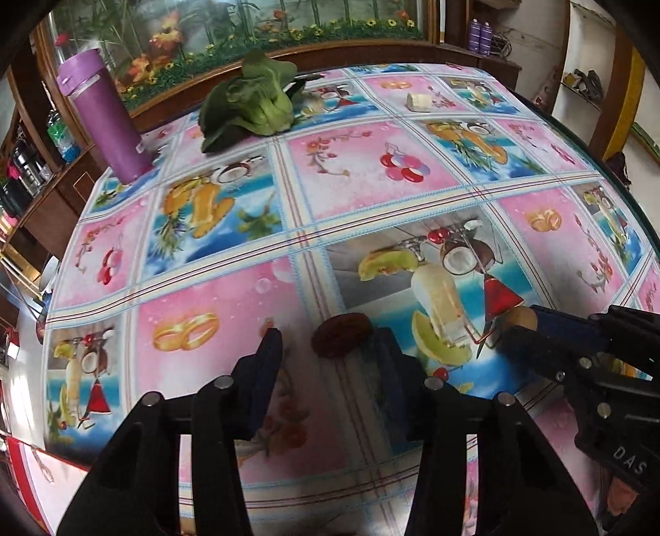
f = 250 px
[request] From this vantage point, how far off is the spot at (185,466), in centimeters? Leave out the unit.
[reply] 9.3
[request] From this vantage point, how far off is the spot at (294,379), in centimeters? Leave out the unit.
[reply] 11.9
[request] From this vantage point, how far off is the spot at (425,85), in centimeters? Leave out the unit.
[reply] 30.2
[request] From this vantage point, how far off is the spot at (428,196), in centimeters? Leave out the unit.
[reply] 17.4
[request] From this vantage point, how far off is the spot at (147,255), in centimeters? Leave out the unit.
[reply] 17.6
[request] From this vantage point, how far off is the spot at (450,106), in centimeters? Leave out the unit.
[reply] 27.1
